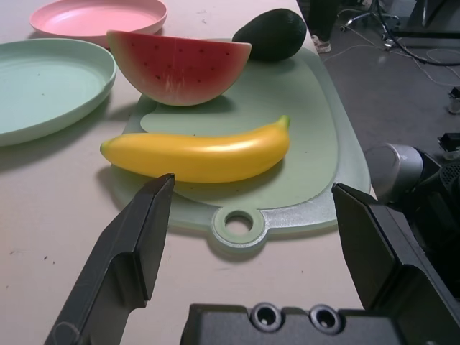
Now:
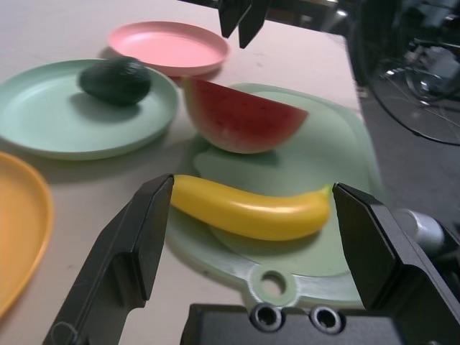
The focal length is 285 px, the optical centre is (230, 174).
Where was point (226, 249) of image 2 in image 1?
[185, 200]
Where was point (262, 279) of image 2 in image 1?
[227, 221]
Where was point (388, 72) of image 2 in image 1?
[349, 22]
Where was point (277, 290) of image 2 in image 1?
[243, 229]
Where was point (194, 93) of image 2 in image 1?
[122, 47]
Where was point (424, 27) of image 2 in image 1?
out of view
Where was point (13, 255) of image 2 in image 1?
out of view
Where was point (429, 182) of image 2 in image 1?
[405, 122]
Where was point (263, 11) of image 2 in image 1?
out of view
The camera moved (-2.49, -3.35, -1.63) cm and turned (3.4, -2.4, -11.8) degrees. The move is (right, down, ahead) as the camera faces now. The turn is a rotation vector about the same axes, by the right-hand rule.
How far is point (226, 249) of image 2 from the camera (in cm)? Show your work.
Same point in image 1: (185, 200)
Lens distortion: small
Corrected for the turn = (185, 200) rotated by (-3.4, 2.4, 11.8) degrees = (191, 208)
Parallax in y = 208 - 249 = -41 px
Pixels from centre = 208 - 174 = 34 px
Depth = (focal length × move down - pixels from centre × move ahead) / parallax = (285 × (-3.35) - 34 × (-1.63)) / (-41) = (-954.75 - (-55.42)) / (-41) = -899.33 / (-41) = 21.9 cm
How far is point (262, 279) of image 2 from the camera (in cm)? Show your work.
Same point in image 1: (227, 221)
Lens distortion: small
Corrected for the turn = (227, 221) rotated by (-3.4, 2.4, 11.8) degrees = (227, 238)
Parallax in y = 238 - 279 = -41 px
Pixels from centre = 238 - 174 = 64 px
Depth = (focal length × move down - pixels from centre × move ahead) / parallax = (285 × (-3.35) - 64 × (-1.63)) / (-41) = (-954.75 - (-104.32)) / (-41) = -850.43 / (-41) = 20.7 cm
